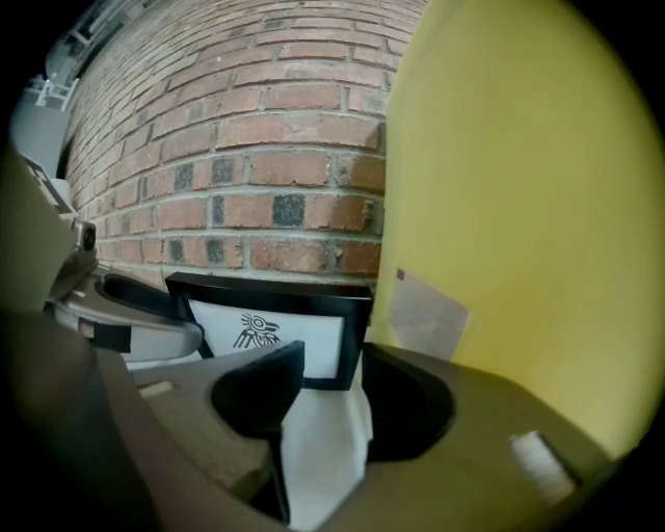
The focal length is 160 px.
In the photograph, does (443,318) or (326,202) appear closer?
(443,318)

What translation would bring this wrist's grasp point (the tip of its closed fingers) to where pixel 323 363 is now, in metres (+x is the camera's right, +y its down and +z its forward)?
(-0.001, 0.023, 0.007)

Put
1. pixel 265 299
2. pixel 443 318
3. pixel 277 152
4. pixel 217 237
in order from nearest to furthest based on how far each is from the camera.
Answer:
pixel 443 318 < pixel 265 299 < pixel 277 152 < pixel 217 237

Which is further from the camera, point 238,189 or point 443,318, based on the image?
point 238,189

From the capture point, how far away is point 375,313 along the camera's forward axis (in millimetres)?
211

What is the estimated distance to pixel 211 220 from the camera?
0.616ft

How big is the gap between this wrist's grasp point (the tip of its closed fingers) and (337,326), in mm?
16

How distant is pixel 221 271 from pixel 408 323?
0.247m

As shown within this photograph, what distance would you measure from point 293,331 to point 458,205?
124 mm

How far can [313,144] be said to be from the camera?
6.87 inches

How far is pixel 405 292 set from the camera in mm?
117

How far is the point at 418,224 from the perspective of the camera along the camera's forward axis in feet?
0.336

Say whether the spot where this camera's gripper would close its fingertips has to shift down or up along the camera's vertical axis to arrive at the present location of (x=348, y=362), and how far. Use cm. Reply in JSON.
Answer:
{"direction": "down", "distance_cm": 2.1}

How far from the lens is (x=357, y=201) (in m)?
0.195

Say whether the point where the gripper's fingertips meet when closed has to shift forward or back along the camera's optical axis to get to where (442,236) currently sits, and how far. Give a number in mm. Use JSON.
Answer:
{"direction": "back", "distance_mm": 30}

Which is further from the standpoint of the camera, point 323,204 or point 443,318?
point 323,204

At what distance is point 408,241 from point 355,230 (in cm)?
9.7

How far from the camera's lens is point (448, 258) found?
70 millimetres

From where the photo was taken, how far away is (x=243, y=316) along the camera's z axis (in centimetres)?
10.2

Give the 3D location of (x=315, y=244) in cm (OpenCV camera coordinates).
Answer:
(-2.5, -3.0, 20.6)

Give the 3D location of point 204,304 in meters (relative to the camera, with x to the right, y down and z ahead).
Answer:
(-0.100, 0.029, 0.100)

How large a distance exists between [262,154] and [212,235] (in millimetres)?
133

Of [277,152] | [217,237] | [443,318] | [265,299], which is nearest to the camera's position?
[443,318]

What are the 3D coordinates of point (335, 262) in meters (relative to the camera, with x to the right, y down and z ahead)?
(0.001, -0.006, 0.214)

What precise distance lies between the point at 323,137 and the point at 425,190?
6.38 inches

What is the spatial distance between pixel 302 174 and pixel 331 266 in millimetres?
129

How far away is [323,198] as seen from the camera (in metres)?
0.193
